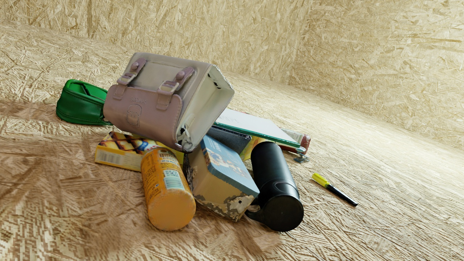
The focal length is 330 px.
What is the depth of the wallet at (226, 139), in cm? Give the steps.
Endpoints: (211, 125), (246, 146)
Actual size ~ 7.4 cm
Size in pixels = sqrt((246 - 211)**2 + (146 - 125)**2) = 41 px
Depth = focal length * actual size / size in pixels = 330 * 7.4 / 41 = 59.6 cm
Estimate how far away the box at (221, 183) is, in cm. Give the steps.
Endpoints: (185, 155), (250, 205)
Actual size ~ 13.1 cm
Size in pixels = sqrt((250 - 185)**2 + (205 - 155)**2) = 82 px
Depth = focal length * actual size / size in pixels = 330 * 13.1 / 82 = 52.7 cm
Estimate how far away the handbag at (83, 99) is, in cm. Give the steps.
Endpoints: (57, 102), (104, 102)
Actual size ~ 10.4 cm
Size in pixels = 104 - 57 = 47 px
Depth = focal length * actual size / size in pixels = 330 * 10.4 / 47 = 73.0 cm
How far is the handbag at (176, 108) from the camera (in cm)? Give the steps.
Endpoints: (117, 79), (219, 115)
Actual size ~ 18.4 cm
Size in pixels = sqrt((219 - 117)**2 + (115 - 79)**2) = 108 px
Depth = focal length * actual size / size in pixels = 330 * 18.4 / 108 = 56.2 cm
